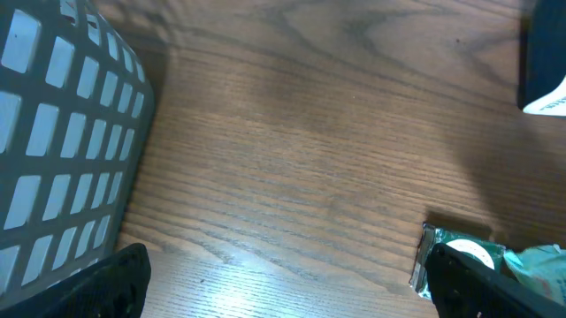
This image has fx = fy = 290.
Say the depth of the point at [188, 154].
About 0.283 meters
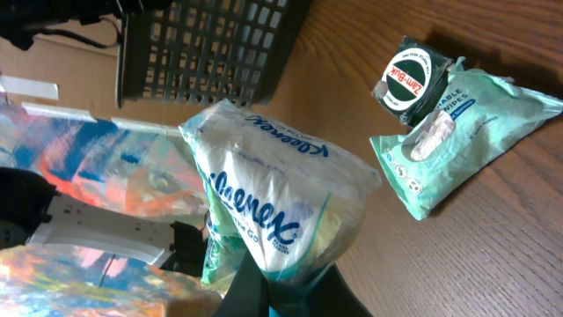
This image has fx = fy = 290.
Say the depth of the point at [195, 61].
About 0.484 meters
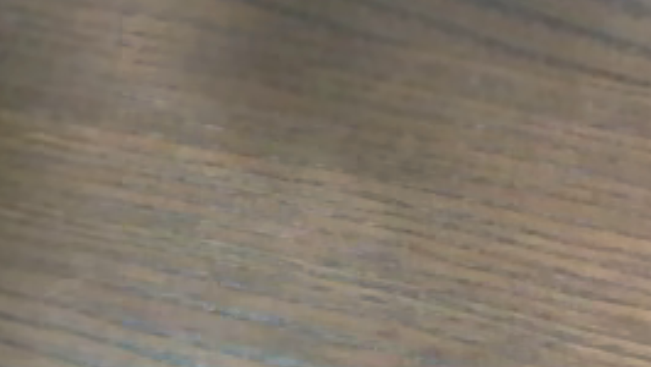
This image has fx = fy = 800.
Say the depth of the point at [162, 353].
About 0.272 meters
